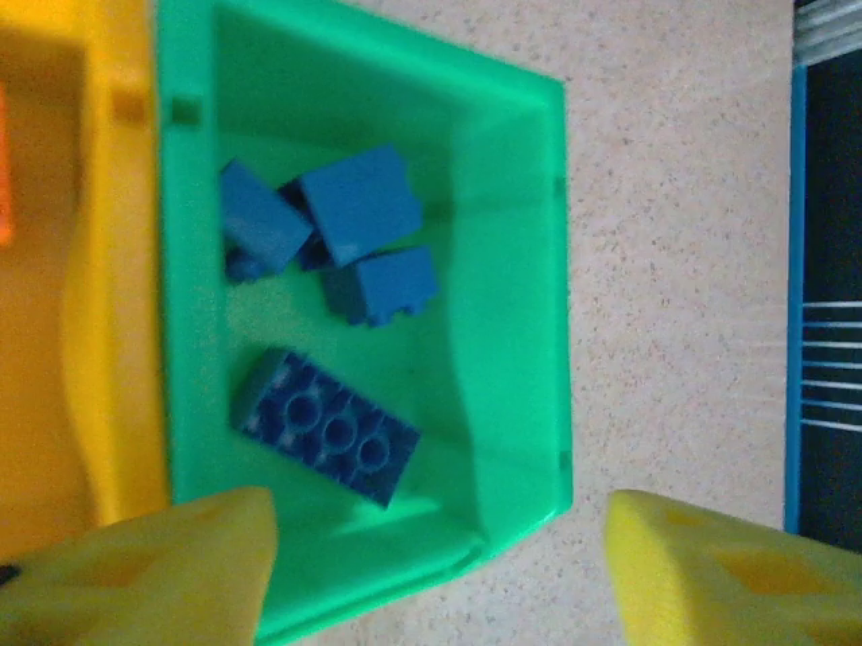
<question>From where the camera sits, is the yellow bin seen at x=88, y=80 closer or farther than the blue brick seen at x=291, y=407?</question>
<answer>closer</answer>
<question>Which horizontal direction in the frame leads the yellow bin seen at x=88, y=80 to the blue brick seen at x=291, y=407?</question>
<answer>right</answer>
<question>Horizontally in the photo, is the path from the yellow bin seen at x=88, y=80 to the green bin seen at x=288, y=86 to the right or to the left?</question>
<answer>right</answer>
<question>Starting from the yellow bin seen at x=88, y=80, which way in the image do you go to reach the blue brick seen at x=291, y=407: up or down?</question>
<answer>down</answer>
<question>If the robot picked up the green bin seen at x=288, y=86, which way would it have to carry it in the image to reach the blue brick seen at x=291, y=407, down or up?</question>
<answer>down</answer>
